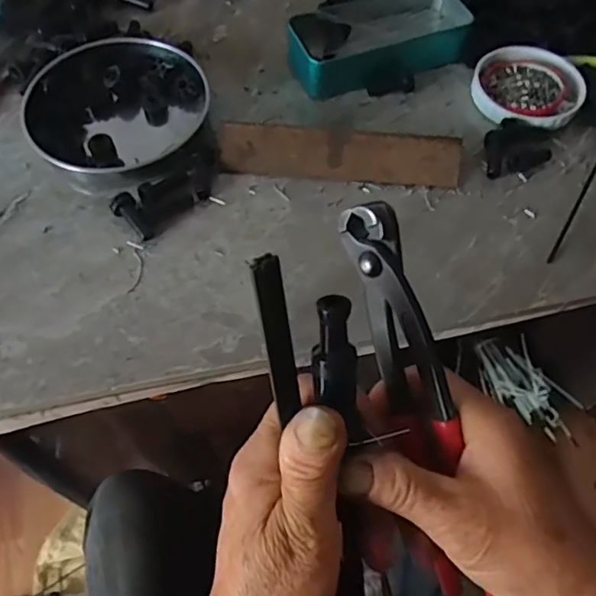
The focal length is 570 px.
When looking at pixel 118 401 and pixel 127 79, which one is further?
pixel 127 79

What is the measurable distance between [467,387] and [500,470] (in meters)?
0.042

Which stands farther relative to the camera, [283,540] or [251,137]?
[251,137]

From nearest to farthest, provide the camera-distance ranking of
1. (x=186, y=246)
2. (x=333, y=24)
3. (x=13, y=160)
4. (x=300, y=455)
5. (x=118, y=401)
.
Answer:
1. (x=300, y=455)
2. (x=118, y=401)
3. (x=186, y=246)
4. (x=13, y=160)
5. (x=333, y=24)

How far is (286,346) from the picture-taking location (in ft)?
0.730

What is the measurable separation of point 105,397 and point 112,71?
0.274 meters

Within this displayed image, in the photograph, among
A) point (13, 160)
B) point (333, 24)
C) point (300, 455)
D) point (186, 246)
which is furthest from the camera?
point (333, 24)

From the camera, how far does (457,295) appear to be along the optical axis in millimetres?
386

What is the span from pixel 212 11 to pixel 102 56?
0.408ft

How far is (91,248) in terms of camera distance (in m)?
0.406

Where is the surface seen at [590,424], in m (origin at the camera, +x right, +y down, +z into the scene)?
(0.570, 0.247, 1.115)

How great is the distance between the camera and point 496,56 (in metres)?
0.499

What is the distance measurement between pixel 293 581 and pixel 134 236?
26.8 centimetres

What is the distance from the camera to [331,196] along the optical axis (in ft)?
1.419

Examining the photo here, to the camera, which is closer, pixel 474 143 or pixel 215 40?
pixel 474 143

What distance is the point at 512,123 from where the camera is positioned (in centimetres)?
44.8

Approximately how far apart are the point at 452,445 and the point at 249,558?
9.8 centimetres

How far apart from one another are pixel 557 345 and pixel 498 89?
655 mm

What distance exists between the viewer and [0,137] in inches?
18.34

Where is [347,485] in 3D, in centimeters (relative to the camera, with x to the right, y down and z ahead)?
(2.0, 7.7, 23.3)

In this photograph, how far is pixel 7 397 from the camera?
35.0cm

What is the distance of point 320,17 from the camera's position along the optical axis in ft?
1.620

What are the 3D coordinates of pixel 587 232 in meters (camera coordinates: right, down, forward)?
(0.211, -0.048, 0.417)
